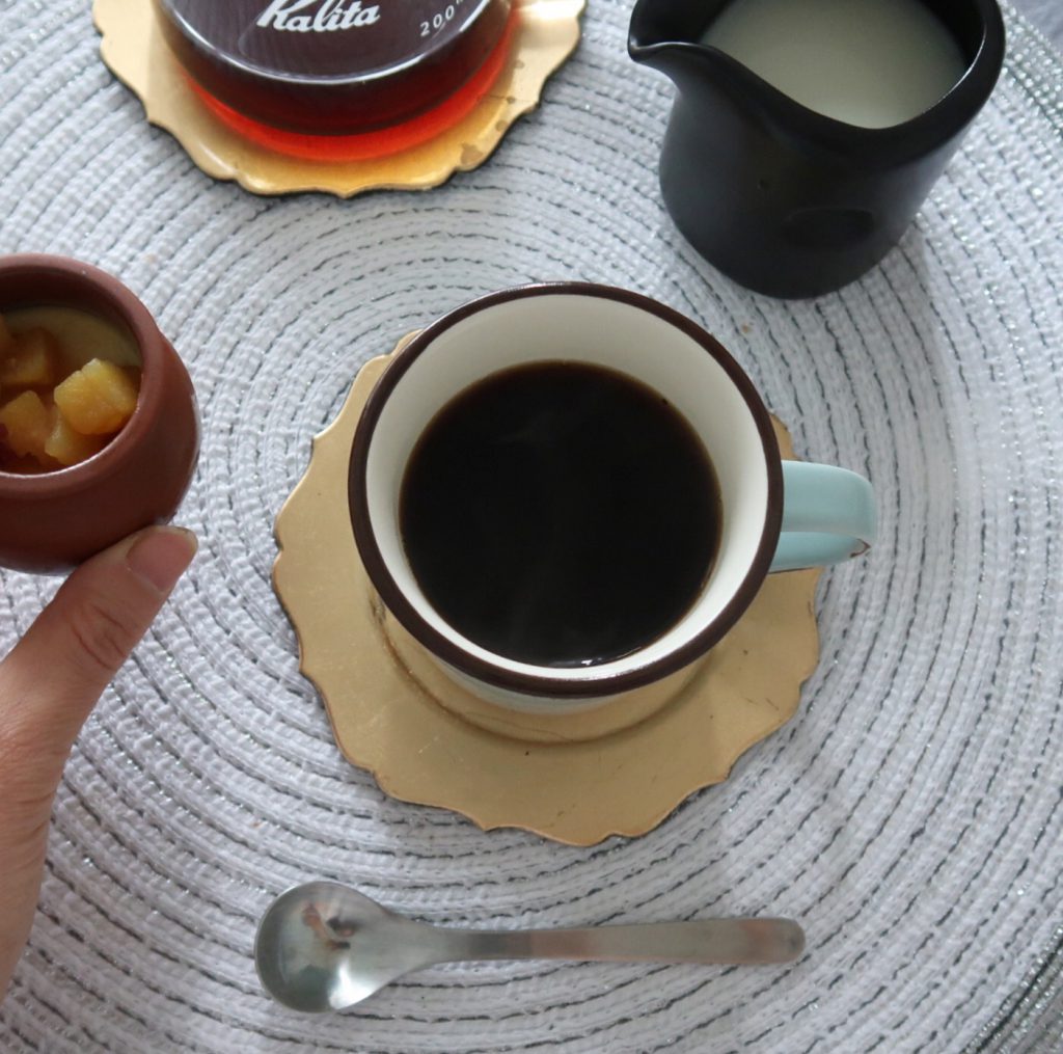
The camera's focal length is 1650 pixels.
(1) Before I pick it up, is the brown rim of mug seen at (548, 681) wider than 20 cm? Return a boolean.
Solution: False
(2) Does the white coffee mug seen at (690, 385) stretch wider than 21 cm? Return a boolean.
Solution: False
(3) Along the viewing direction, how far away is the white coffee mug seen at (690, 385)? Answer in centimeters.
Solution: Roughly 32.6 cm
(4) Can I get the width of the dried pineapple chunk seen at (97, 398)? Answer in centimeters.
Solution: Roughly 1.4 cm
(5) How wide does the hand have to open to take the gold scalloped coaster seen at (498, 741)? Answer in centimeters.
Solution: Roughly 10.4 cm
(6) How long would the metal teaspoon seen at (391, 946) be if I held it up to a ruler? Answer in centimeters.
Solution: Roughly 11.2 cm
